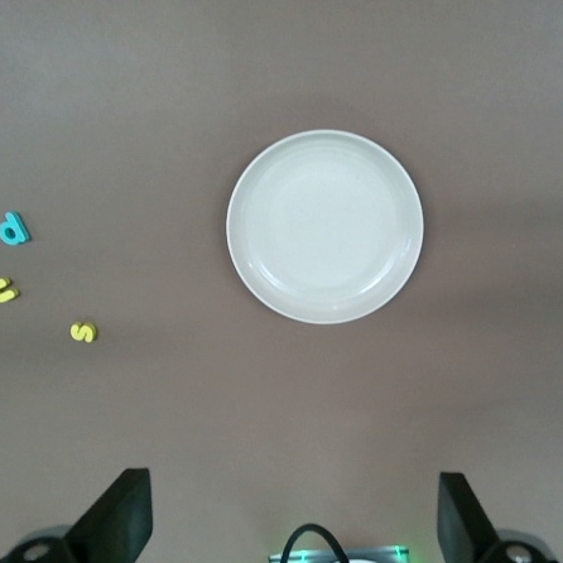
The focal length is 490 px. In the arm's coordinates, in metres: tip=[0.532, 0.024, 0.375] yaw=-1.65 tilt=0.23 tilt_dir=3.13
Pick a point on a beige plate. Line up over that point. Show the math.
Beige plate: pixel (323, 226)
Where the gripper would land: (311, 242)
Error right in the image ≈ 0.013 m
Error up in the image ≈ 0.017 m
Image right, in the arm's axes = (cos(yaw), sin(yaw)) = (cos(-1.65), sin(-1.65)) = (-0.079, -0.997)
Image up, in the arm's axes = (-sin(yaw), cos(yaw)) = (0.997, -0.079)
Move = error right × image right + error up × image up = 0.013 × (-0.079, -0.997) + 0.017 × (0.997, -0.079) = (0.016, -0.014) m
Target = tip + move = (0.532, 0.024) + (0.016, -0.014) = (0.548, 0.010) m
Distance to move = √(0.016² + (-0.014)²) = 0.021 m
Already lined up (within 0.02 m)? 0.021 ≥ 0.02, so no
